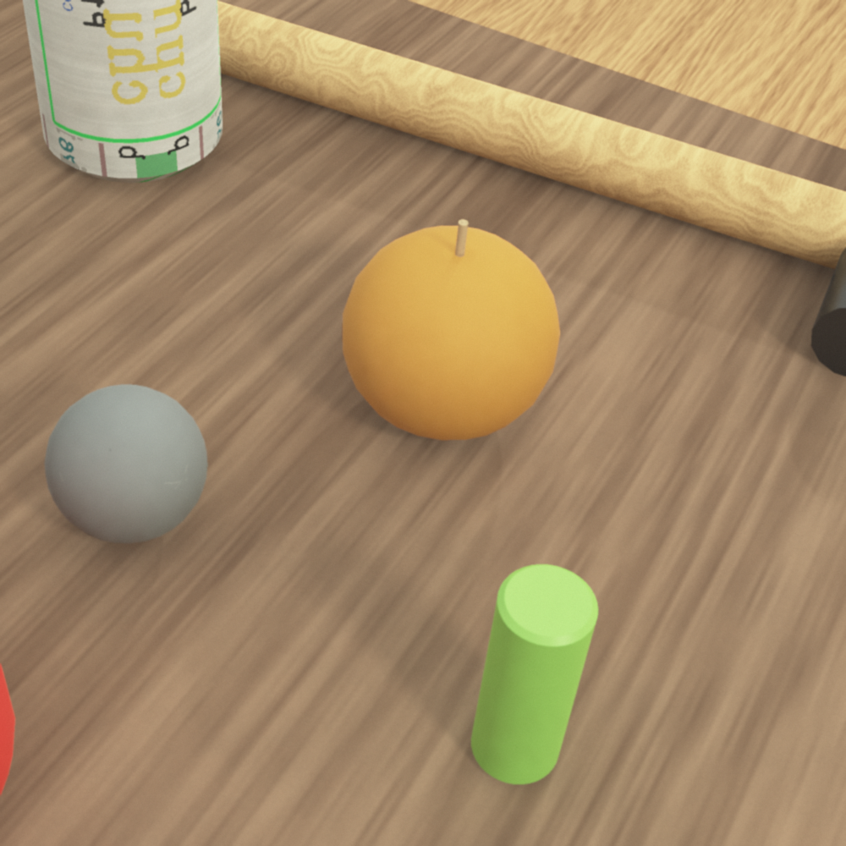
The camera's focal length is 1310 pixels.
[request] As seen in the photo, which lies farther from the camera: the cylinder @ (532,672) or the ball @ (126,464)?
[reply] the ball
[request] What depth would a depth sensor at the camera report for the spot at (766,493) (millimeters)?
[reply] 366 millimetres
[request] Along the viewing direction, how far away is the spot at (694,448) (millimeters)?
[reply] 376 millimetres
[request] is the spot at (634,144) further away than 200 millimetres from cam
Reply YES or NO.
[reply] YES
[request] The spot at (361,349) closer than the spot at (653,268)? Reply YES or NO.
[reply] YES
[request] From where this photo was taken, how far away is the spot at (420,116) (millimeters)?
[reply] 462 millimetres
